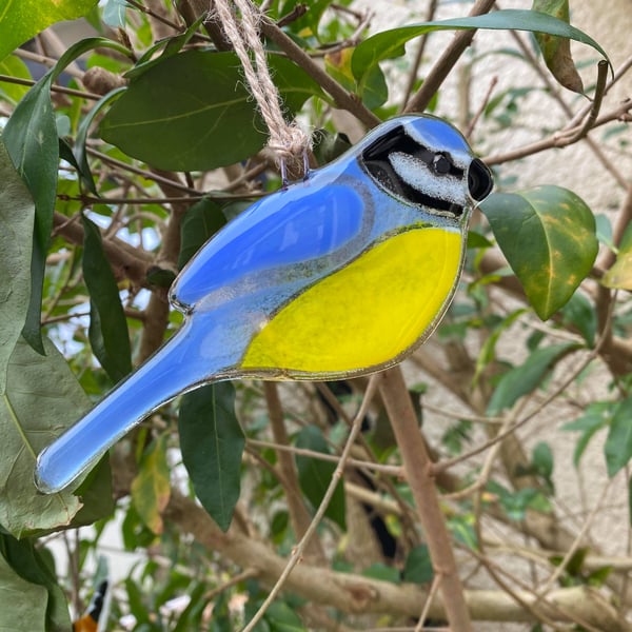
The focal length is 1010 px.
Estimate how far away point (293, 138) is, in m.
0.233
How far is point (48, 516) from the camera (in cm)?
26.6
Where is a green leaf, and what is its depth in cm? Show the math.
Position in the image: (485, 21)
Opposite edges: (356, 48), (596, 42)
Apparent size = √((596 − 356)² + (48 − 42)²) = 240 px
Physical size ≈ 6.3 cm
Depth = focal length × physical size ÷ apparent size = 1010 × 6.3 ÷ 240 = 26.5 cm
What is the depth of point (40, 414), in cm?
27.3
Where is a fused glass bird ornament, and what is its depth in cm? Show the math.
Position in the image: (308, 282)
Opposite edges: (36, 475), (481, 162)
Apparent size = √((481 − 36)² + (475 − 162)²) = 544 px
Physical size ≈ 12.9 cm
Depth = focal length × physical size ÷ apparent size = 1010 × 12.9 ÷ 544 = 24.0 cm
